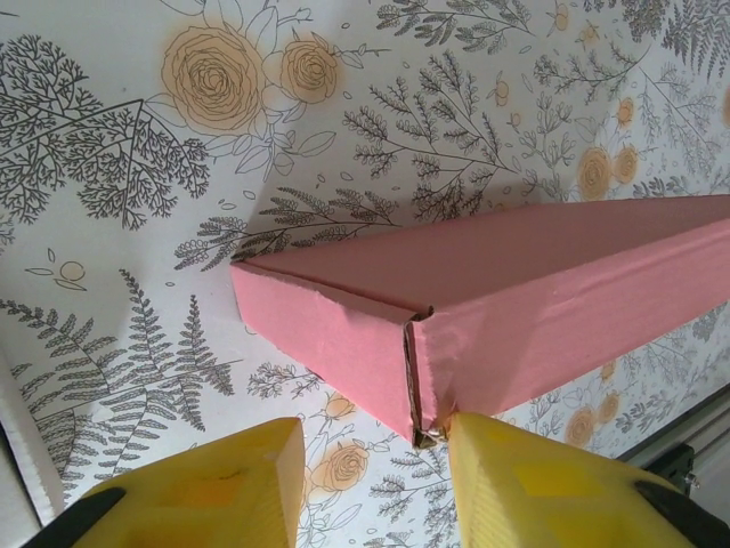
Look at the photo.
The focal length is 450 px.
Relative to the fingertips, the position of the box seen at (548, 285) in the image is higher.
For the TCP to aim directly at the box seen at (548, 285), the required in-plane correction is 4 centimetres right and 3 centimetres up.
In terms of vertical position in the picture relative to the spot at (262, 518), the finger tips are further up.
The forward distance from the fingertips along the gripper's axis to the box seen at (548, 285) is 2 centimetres.
